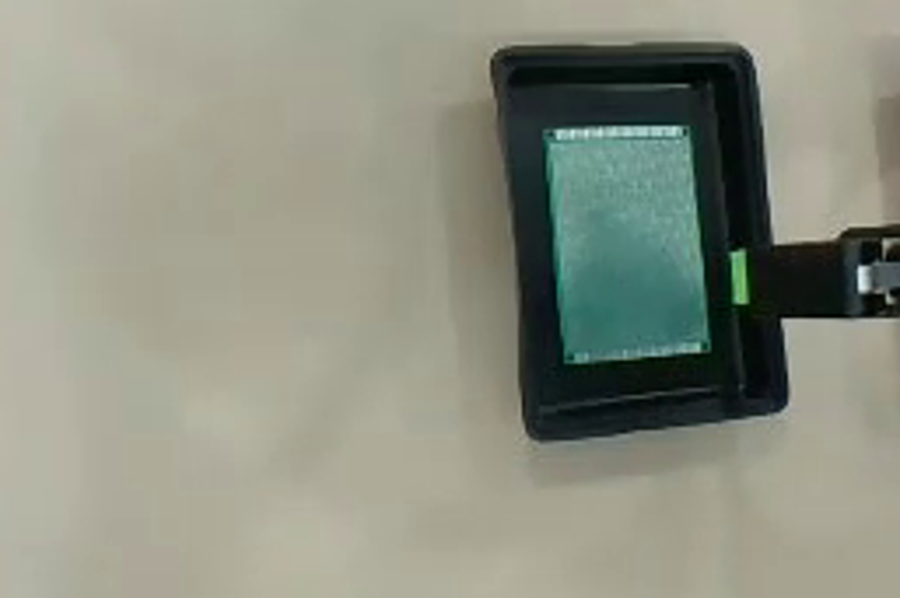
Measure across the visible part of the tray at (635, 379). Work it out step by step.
Actual span ≈ 12.9 cm
Edges: (515, 245), (770, 223)
Span in pixels = √((770 − 515)² + (245 − 223)²) = 256 px
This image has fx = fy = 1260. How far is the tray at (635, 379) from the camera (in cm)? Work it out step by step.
Depth = focal length × actual span ÷ span in pixels = 1260 × 12.9 ÷ 256 = 63.5 cm
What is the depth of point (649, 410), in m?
0.616
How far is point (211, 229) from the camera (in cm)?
57.1
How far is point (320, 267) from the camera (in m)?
0.589
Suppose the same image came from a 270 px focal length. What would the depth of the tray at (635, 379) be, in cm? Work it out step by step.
Depth = focal length × actual span ÷ span in pixels = 270 × 12.9 ÷ 256 = 13.6 cm
